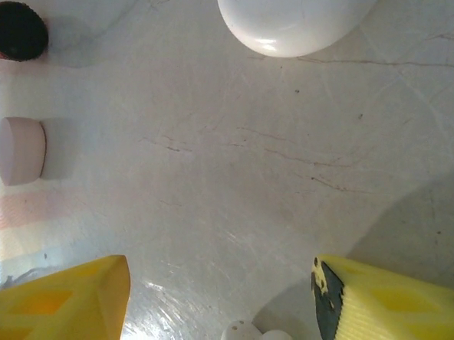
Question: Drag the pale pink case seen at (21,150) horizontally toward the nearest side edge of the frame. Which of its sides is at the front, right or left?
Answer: left

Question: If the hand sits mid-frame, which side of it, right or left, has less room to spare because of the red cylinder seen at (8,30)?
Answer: left

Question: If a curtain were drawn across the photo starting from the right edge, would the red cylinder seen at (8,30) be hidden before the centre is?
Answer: no

